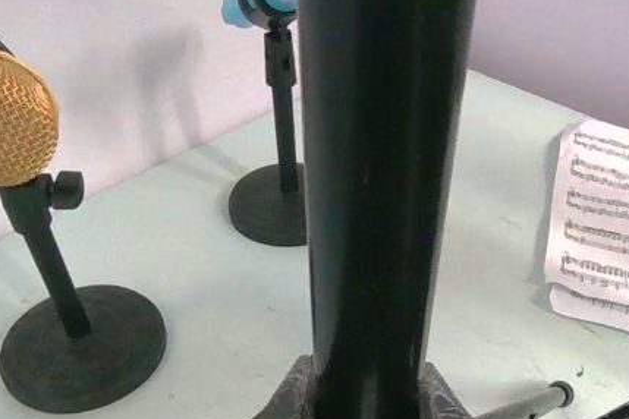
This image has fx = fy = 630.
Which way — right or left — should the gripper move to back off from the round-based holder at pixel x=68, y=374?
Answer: Right
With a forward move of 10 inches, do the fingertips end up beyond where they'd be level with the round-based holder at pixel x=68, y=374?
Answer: Yep
